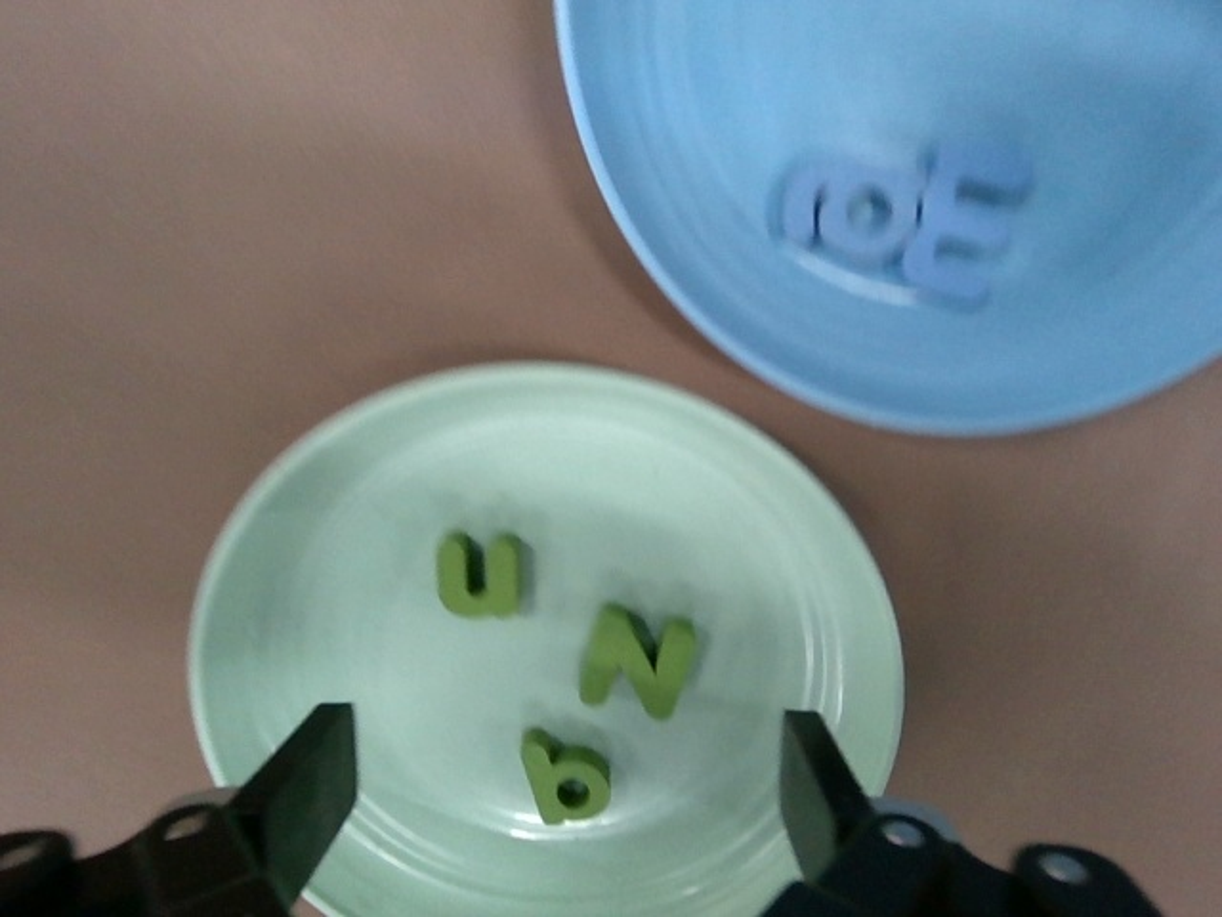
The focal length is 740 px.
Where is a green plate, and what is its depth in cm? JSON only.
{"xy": [306, 516], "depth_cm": 20.0}
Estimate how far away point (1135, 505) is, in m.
0.212
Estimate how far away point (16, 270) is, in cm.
19.8
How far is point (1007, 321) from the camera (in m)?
0.189
